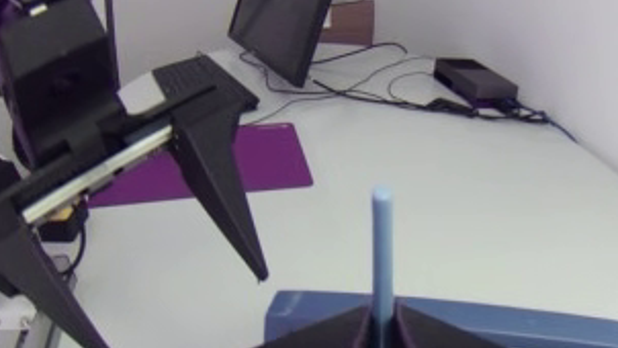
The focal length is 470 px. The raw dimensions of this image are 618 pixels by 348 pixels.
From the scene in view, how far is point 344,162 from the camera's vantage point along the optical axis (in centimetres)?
75.8

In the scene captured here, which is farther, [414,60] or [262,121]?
[414,60]

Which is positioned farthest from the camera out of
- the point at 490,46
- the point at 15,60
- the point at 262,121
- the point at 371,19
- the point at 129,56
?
the point at 129,56

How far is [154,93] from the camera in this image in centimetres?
109.6

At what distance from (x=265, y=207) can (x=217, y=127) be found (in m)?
0.433

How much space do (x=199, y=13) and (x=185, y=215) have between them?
220.3cm

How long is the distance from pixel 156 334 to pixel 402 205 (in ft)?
1.218

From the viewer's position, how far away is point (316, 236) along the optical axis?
581 millimetres

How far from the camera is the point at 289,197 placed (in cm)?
66.1

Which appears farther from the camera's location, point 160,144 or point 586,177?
point 586,177

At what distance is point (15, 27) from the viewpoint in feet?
0.499

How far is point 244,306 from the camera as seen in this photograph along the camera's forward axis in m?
0.472

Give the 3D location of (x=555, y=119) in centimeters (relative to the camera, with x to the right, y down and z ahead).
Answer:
(54.3, -12.7, 92.7)

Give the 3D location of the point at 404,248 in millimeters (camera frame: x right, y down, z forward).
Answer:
(114, 91, 551)

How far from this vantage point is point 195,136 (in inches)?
8.15

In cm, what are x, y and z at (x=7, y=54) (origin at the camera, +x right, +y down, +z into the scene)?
(-11.9, -4.6, 14.9)

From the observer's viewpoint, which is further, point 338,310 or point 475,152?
point 475,152

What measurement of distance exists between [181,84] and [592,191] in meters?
0.914

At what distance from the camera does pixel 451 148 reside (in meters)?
0.806

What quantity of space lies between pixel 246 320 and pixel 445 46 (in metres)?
1.278

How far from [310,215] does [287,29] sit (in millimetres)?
523

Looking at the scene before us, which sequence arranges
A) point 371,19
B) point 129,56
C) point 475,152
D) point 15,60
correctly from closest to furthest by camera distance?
point 15,60, point 475,152, point 371,19, point 129,56

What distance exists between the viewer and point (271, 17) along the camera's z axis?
1090mm
